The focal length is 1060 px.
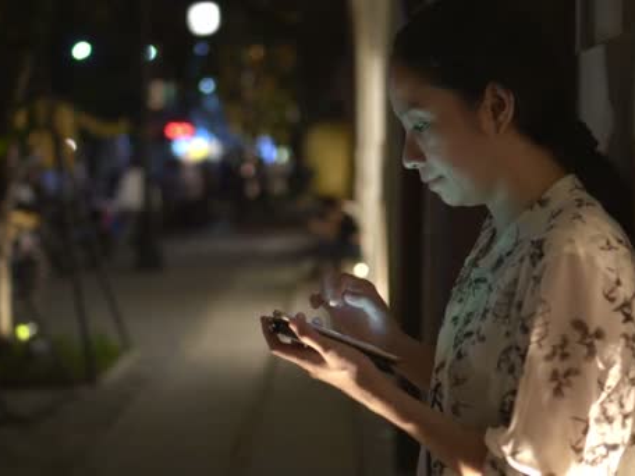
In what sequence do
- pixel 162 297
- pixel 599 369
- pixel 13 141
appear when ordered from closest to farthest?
1. pixel 599 369
2. pixel 13 141
3. pixel 162 297

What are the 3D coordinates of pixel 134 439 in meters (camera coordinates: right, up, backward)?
(-1.29, -1.42, -7.50)

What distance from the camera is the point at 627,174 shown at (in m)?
2.08

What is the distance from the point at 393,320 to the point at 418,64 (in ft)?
2.38

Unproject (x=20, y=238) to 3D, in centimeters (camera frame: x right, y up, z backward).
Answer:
(-389, -1, -1392)

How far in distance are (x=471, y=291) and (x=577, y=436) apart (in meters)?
0.41

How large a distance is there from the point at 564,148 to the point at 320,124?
21.3 meters

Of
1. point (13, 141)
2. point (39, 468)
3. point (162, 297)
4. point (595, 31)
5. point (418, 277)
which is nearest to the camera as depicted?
point (595, 31)

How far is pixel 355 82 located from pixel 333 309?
1726cm

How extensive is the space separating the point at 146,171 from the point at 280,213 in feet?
52.5

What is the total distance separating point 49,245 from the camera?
631 inches

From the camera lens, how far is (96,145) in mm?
25343

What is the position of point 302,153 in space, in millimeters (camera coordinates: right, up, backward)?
(-419, 2420, -30361)

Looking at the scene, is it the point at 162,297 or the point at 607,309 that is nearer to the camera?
the point at 607,309

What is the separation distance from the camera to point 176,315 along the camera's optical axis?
13.6 metres

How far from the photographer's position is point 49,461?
701cm

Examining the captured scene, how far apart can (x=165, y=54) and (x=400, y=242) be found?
1013 cm

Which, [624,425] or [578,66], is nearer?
[624,425]

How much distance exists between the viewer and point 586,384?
1.63m

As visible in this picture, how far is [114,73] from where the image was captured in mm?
12431

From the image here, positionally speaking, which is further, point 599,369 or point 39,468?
point 39,468

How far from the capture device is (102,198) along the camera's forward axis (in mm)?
23331

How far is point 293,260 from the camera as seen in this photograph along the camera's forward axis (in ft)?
66.9
